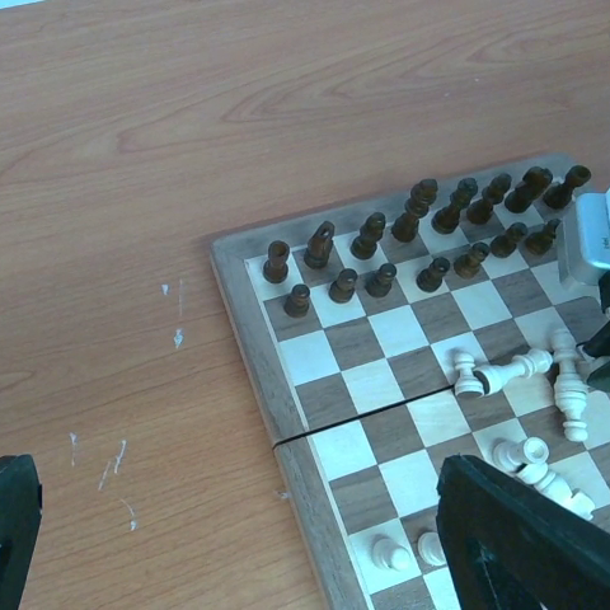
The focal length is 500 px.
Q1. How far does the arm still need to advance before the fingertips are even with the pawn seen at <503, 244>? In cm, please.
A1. 24.9

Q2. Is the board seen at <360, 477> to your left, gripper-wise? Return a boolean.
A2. False

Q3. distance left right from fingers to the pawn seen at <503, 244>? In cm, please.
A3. 17.8 right

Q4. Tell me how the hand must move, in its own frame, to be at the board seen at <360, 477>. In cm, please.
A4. 6.9 right, then 13.5 down, then 14.4 forward

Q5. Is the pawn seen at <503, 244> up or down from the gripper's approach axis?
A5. down

